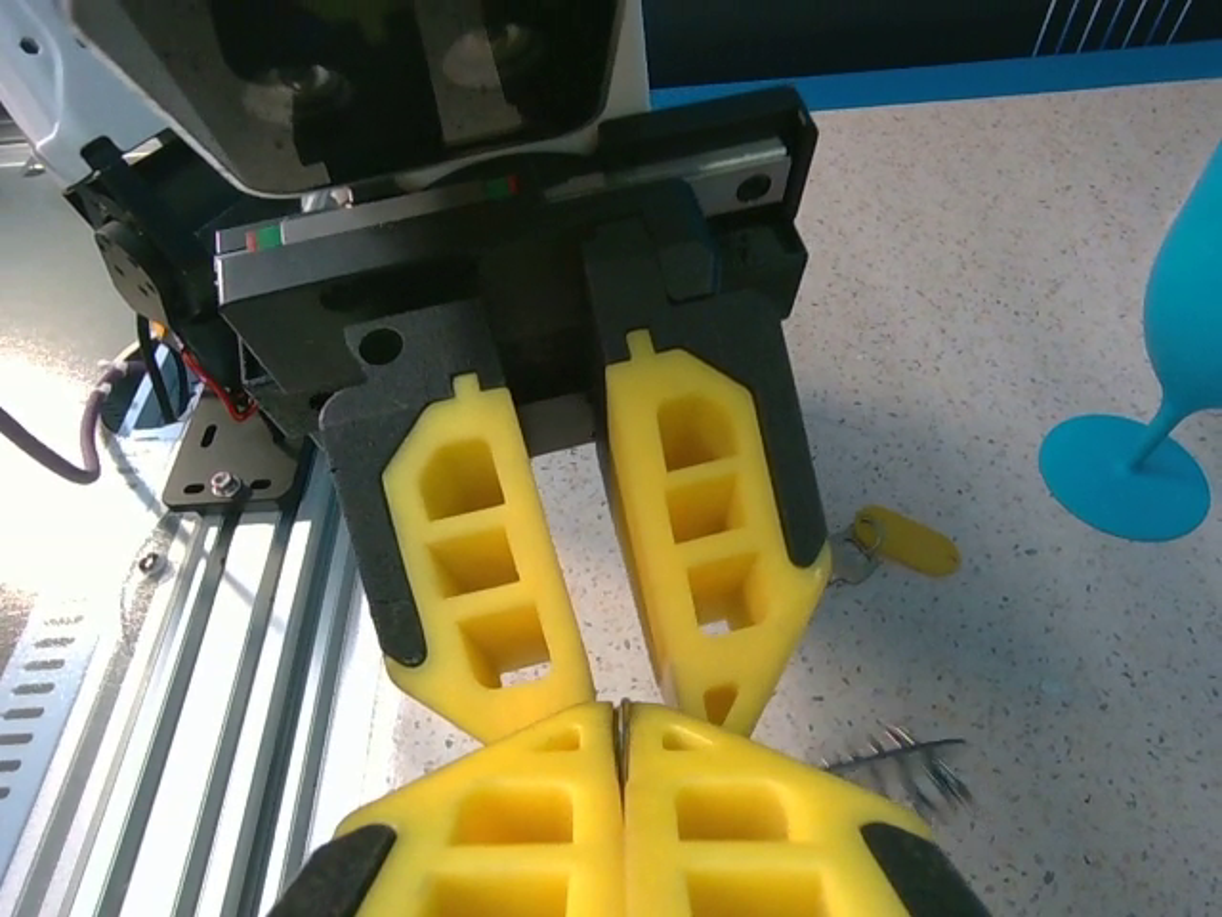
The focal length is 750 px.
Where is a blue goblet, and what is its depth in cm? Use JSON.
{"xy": [1117, 472], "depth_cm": 35.7}
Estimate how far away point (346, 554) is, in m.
0.370
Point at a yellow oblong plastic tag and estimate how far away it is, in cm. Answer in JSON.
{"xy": [888, 535], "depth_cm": 34.6}
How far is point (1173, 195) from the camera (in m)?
0.486
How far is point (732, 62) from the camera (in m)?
0.617
